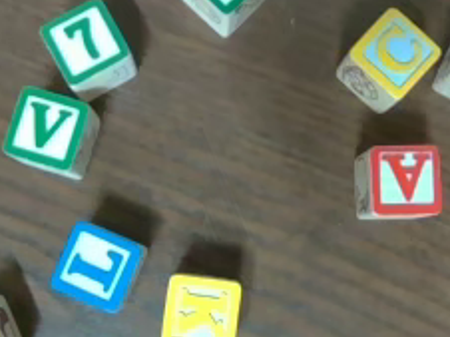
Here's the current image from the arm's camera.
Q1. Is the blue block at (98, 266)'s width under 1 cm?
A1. no

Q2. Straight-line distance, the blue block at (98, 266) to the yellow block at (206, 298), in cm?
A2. 4.6 cm

